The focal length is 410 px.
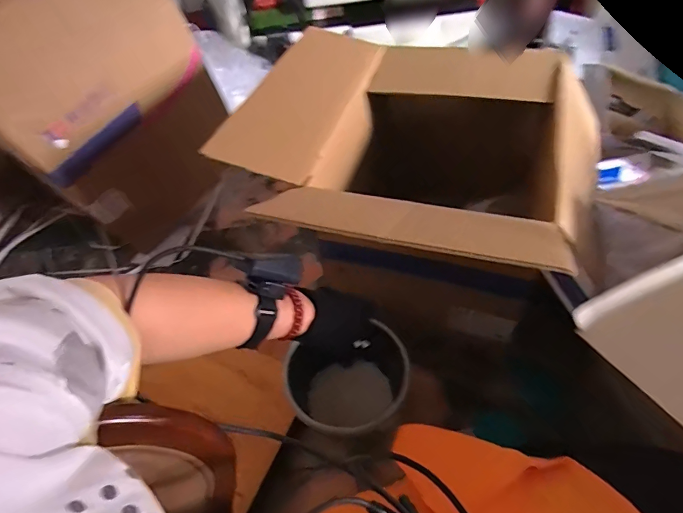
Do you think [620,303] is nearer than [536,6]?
Yes

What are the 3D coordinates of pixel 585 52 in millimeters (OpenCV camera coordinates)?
(893, -747, 1488)

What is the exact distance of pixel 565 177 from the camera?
652mm

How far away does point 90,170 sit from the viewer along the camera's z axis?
3.544 feet

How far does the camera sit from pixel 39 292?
257 mm

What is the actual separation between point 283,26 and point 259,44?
12.6 cm

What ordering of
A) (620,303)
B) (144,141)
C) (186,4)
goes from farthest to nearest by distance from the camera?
1. (186,4)
2. (144,141)
3. (620,303)

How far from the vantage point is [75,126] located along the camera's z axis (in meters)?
0.98

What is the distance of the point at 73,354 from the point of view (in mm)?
228

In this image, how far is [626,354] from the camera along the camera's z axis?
379 mm

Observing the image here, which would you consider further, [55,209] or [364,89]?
[55,209]

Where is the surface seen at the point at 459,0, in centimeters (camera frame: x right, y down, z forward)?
(56.2, -121.4, 193.4)

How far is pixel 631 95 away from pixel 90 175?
1579mm

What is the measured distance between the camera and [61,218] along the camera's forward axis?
4.742ft

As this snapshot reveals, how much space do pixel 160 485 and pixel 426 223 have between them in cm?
50.4

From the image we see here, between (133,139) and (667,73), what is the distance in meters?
1.77

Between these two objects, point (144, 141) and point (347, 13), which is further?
point (347, 13)

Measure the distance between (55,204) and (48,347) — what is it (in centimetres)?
147.8

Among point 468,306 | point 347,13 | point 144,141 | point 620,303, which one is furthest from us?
point 347,13

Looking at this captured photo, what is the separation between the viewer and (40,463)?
194mm

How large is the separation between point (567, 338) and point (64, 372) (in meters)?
0.94

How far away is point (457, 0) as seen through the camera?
6.377 ft

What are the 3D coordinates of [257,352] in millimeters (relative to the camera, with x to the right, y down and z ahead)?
(-201, 229, 968)
